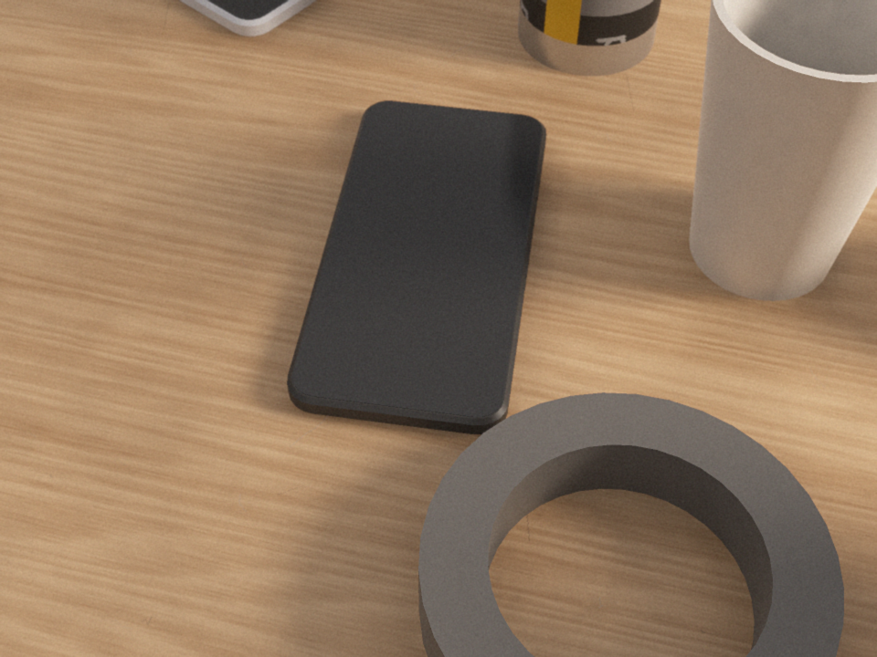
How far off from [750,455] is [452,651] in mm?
104

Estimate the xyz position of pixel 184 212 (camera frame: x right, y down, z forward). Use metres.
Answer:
(-0.092, -0.042, 0.442)

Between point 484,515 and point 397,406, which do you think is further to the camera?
point 397,406

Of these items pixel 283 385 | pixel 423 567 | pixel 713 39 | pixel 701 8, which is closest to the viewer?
pixel 423 567

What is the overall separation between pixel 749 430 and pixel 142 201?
0.229 metres

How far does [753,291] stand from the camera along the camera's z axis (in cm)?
41.5

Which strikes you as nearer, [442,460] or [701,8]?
[442,460]

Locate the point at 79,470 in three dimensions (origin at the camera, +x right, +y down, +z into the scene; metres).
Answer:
(-0.109, 0.043, 0.372)

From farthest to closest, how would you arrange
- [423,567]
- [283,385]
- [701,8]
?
[701,8] → [283,385] → [423,567]

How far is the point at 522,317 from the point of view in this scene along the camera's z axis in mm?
412

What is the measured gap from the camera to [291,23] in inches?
20.21

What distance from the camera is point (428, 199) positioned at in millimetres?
436

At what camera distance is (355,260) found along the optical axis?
1.368ft

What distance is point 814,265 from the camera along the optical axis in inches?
15.92

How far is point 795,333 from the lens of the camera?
0.409m

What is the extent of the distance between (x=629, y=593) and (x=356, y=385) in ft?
0.345

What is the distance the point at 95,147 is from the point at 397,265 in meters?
0.135

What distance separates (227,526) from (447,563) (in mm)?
73

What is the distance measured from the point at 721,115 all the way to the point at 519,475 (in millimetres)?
126

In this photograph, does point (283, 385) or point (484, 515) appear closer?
point (484, 515)

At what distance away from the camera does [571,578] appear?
1.150ft

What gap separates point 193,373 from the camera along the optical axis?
1.299 ft

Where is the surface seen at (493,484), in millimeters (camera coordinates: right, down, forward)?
(15, 44, 342)
